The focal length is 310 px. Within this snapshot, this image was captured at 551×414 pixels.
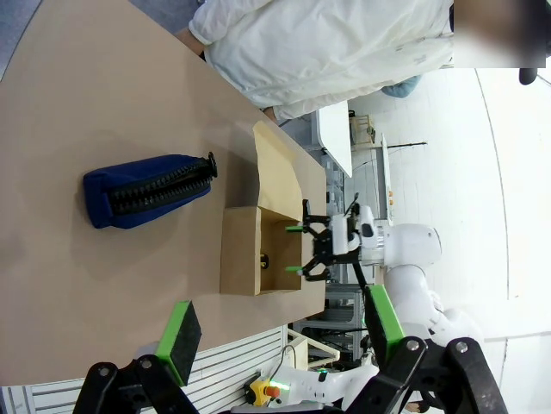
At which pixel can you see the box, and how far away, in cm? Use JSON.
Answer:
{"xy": [250, 251], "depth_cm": 62.3}

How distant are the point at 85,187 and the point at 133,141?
0.120 meters

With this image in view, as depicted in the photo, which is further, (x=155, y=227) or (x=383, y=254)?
(x=383, y=254)

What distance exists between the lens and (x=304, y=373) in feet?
3.364

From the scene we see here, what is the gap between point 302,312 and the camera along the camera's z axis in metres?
1.012

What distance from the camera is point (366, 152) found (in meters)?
4.320

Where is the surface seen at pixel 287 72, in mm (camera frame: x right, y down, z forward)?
(25, -329, 689)

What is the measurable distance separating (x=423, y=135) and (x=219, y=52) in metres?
4.269

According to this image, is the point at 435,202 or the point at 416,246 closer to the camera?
the point at 416,246

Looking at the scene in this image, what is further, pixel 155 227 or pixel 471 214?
pixel 471 214

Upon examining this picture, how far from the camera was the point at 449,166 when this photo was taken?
3965 millimetres

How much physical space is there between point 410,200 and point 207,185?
13.878 feet

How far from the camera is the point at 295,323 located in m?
2.663

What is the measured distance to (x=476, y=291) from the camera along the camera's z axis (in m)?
3.540

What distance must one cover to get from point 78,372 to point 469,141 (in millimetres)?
4858

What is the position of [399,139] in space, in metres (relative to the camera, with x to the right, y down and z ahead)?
(1.858, -1.090, 4.358)

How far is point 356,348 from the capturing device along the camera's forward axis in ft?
8.207

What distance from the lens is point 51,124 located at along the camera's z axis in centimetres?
31.6
